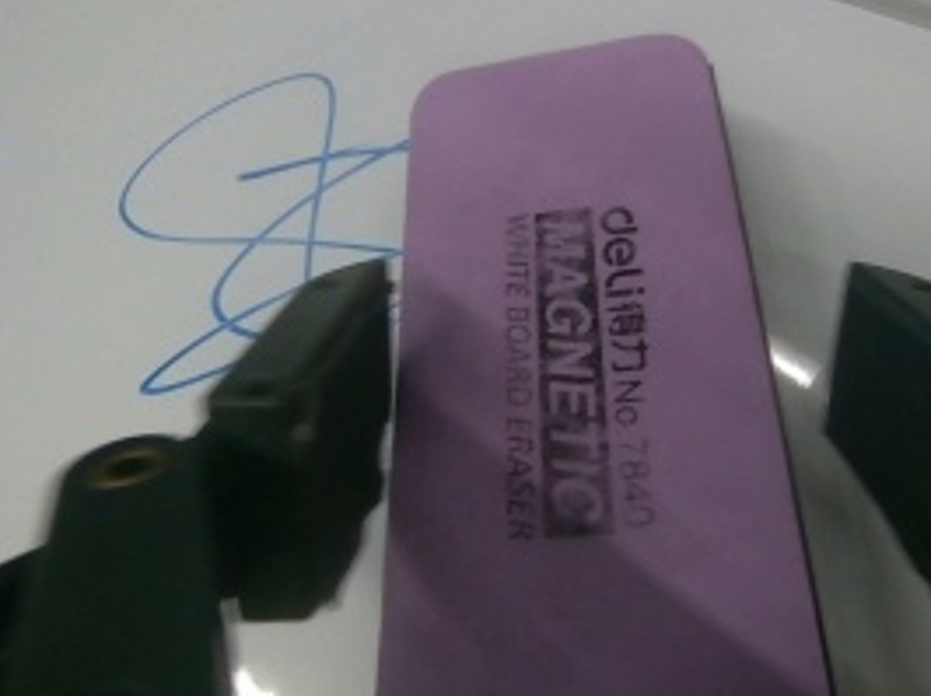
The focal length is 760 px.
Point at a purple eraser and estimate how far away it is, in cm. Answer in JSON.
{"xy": [596, 575], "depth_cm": 7.7}
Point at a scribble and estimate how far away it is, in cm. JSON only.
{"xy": [295, 215], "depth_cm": 15.9}
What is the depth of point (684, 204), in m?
0.092
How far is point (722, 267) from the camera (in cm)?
8.8
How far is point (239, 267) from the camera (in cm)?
15.6
